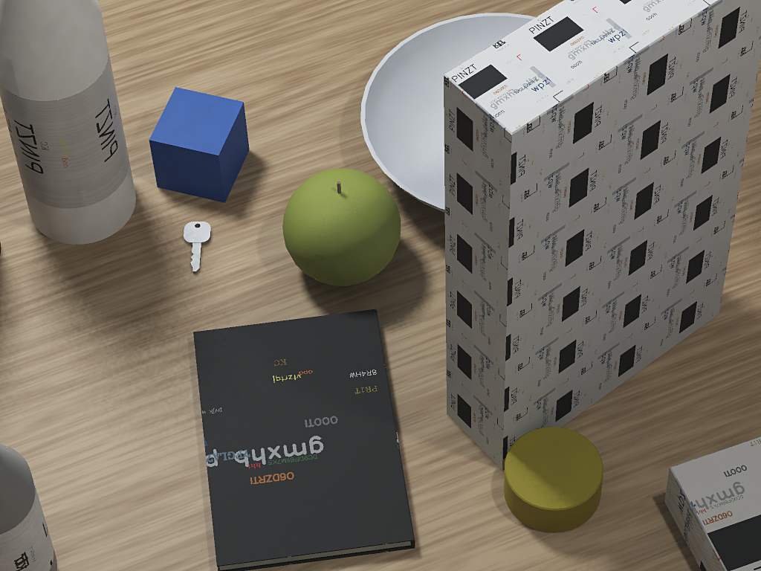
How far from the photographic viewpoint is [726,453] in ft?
4.414

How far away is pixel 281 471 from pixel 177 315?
0.505 feet

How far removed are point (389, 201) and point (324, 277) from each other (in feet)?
0.223

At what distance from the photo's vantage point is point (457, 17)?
157.7cm

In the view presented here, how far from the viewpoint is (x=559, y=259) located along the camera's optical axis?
125.7 cm

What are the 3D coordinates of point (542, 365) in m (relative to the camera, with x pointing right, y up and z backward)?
(0.100, -0.049, -1.332)

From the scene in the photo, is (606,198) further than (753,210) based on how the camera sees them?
No

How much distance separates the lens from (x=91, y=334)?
146.7cm

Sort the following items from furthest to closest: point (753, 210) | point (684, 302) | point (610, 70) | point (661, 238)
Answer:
point (753, 210) → point (684, 302) → point (661, 238) → point (610, 70)

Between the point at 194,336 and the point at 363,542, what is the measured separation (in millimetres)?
198

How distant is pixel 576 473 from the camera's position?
135.6 centimetres

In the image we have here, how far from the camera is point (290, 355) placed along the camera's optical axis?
143.9 centimetres

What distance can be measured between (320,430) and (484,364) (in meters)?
0.137

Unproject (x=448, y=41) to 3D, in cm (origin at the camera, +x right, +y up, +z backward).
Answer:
(5.0, 17.9, -157.9)

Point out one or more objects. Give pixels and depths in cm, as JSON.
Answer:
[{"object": "book", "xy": [301, 442], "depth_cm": 139.7}, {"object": "box", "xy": [588, 201], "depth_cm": 123.5}]

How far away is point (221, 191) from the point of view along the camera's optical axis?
152.5 cm

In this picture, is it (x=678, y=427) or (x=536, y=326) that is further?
(x=678, y=427)

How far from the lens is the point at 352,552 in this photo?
1357mm
